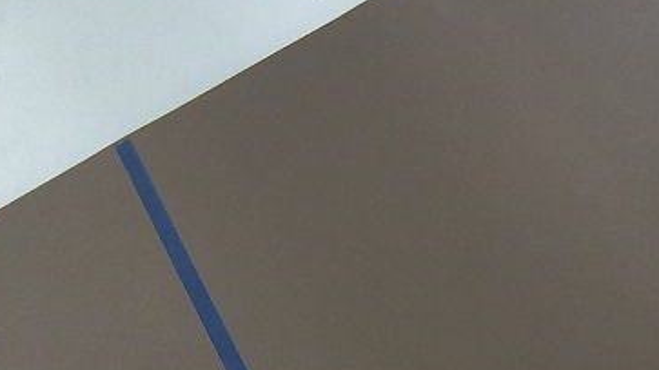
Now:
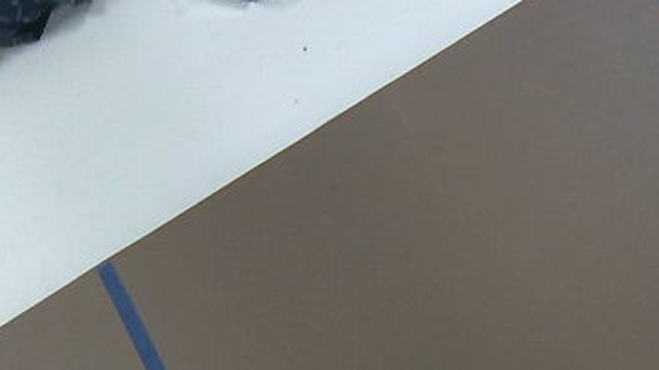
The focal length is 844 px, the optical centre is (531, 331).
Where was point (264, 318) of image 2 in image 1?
[289, 199]
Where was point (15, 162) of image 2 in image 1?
[29, 48]
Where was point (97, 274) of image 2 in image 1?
[114, 151]
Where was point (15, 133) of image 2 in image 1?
[29, 18]
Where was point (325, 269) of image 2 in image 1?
[354, 152]
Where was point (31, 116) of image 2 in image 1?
[47, 3]
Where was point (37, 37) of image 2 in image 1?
out of view
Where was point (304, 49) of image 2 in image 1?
out of view
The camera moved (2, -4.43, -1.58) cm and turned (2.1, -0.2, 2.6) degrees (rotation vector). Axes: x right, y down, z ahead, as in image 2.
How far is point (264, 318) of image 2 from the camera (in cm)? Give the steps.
Match in image 1: (289, 199)
Lens distortion: small
With the camera's turn undone = (289, 199) rotated by (-2.1, 0.2, -2.6) degrees = (288, 242)
Shift in y = 242 - 318 = -76 px
Pixels from centre = 242 - 331 = -89 px
Depth = (focal length * move down - pixels from centre * move ahead) / shift = (844 * (-4.43) - (-89) * (-1.58)) / (-76) = (-3738.92 - 140.62) / (-76) = -3879.54 / (-76) = 51.0 cm
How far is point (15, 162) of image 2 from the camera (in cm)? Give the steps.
Match in image 1: (29, 48)
Lens distortion: small
With the camera's turn undone = (29, 48) rotated by (-2.1, 0.2, -2.6) degrees = (27, 105)
Shift in y = 105 - 162 = -57 px
Pixels from centre = 105 - 331 = -226 px
Depth = (focal length * move down - pixels from centre * move ahead) / shift = (844 * (-4.43) - (-226) * (-1.58)) / (-57) = (-3738.92 - 357.08) / (-57) = -4096 / (-57) = 71.9 cm
